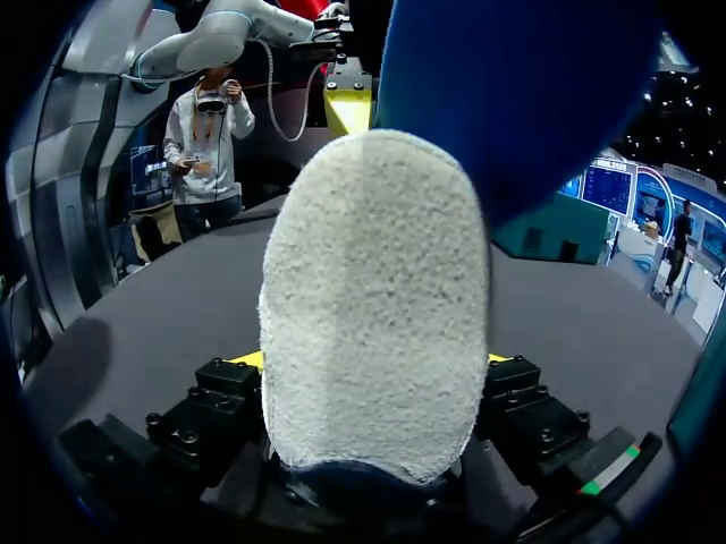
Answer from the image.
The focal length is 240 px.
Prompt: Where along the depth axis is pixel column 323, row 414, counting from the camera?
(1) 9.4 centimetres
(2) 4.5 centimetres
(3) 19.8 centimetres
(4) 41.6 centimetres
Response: (2)

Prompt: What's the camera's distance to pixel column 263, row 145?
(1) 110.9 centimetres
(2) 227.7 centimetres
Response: (2)

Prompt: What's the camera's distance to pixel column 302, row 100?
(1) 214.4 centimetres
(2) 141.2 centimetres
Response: (1)

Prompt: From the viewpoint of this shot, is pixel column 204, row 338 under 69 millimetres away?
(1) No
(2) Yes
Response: (1)

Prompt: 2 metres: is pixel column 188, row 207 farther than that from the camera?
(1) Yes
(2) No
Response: (2)

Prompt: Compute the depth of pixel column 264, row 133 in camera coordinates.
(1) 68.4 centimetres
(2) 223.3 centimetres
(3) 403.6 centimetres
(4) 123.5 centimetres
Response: (2)

